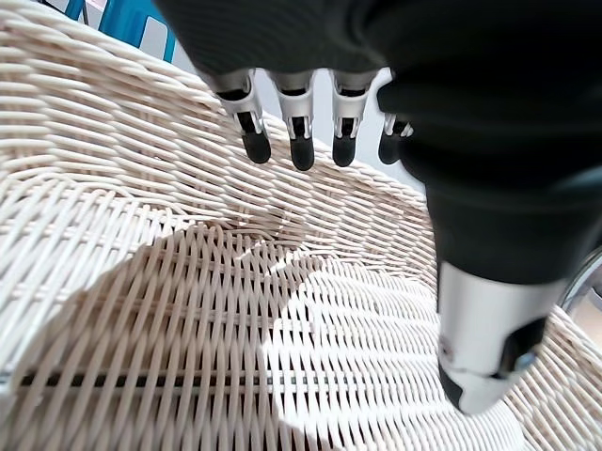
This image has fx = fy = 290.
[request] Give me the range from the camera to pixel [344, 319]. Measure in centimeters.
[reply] Around 17.7 centimeters
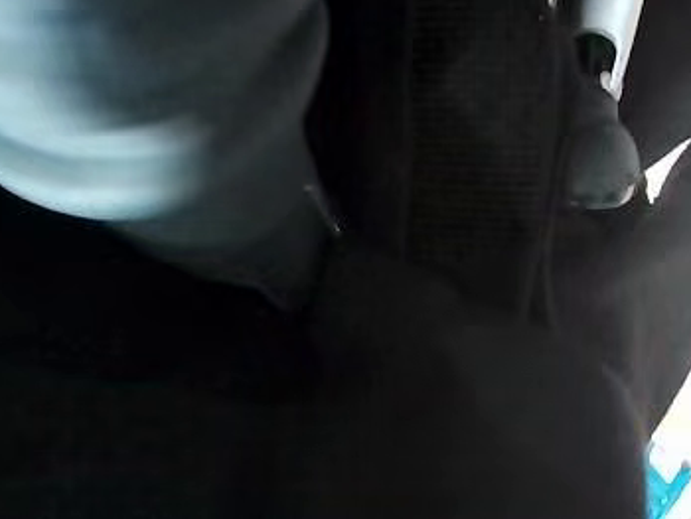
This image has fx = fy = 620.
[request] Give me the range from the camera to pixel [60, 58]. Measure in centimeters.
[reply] Around 4.8 centimeters
